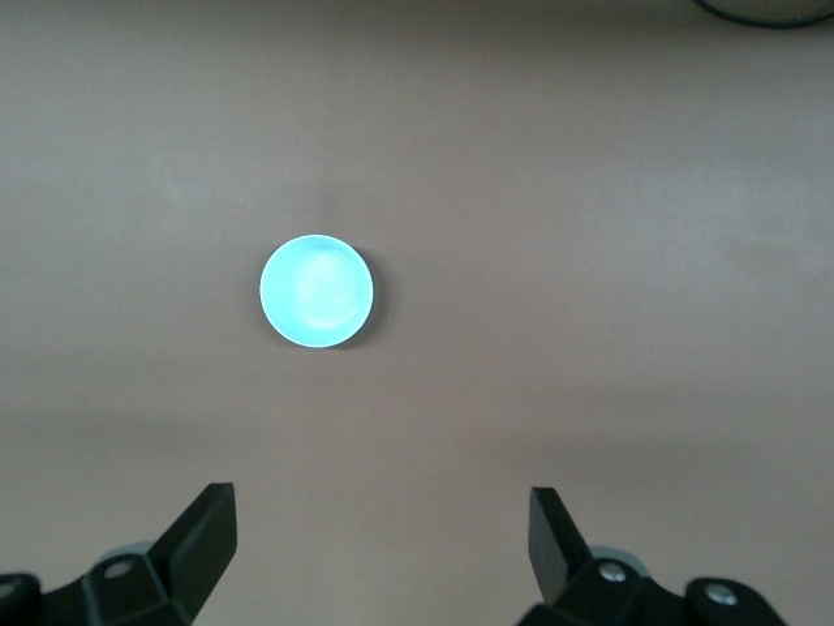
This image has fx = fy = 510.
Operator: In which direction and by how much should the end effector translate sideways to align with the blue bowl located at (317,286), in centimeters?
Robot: 10.2 cm left.
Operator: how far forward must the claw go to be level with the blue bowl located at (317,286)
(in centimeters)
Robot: 41.7 cm.
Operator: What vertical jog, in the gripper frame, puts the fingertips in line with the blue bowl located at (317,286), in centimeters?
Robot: 4.5 cm up.
